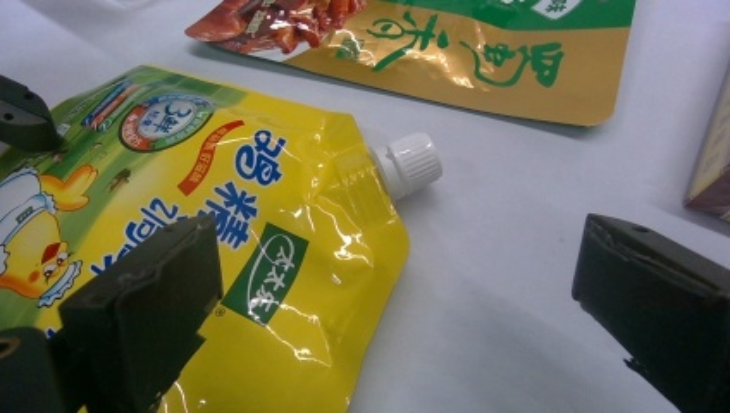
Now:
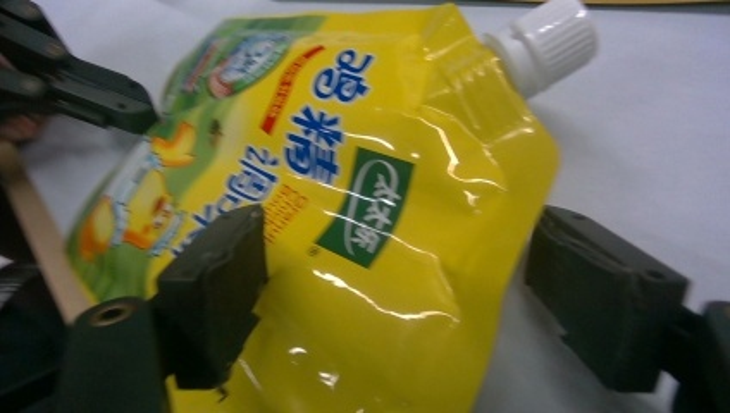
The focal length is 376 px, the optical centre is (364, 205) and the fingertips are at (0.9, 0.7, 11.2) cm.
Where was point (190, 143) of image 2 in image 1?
[88, 185]
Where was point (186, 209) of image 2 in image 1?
[83, 258]
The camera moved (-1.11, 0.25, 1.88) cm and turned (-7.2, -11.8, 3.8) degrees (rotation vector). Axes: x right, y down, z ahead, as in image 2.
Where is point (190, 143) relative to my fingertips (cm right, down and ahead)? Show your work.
Match in image 1: (88, 185)
Lens distortion: small
Without the rotation = (88, 185) rotated by (7.2, 11.8, -3.8) degrees = (189, 156)
Disparity in y = 156 − 143 = 13 px
Pixels from centre = 156 − 205 = -49 px
Depth = (focal length × move down − pixels from centre × move ahead) / disparity = (376 × 0.25 − (-49) × 1.88) / 13 = (94 − (-92.12)) / 13 = 186.12 / 13 = 14.3 cm
Right of the camera = (x − centre x) × depth / focal length = (190 − 364) × 14.3 / 376 = -6.6 cm
Down from the camera = (y − centre y) × depth / focal length = (143 − 205) × 14.3 / 376 = -2.4 cm
Offset = (right, down, depth) − fingertips = (-6.6, -2.4, 14.3) − (0.9, 0.7, 11.2) = (-7.5, -3.1, 3.1) cm
Between the fingers? no
